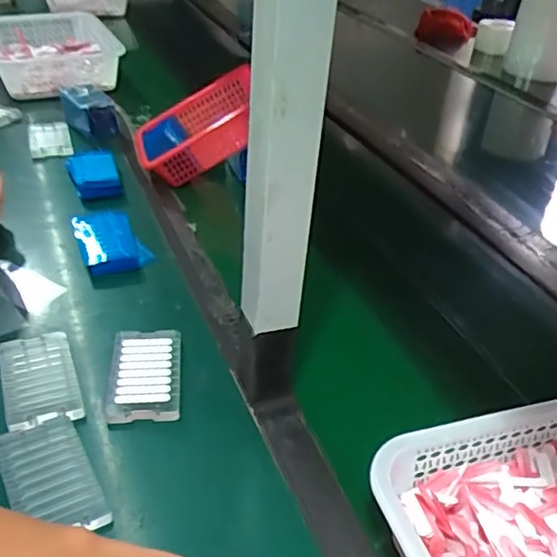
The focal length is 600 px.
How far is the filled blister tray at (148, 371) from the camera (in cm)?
60.0
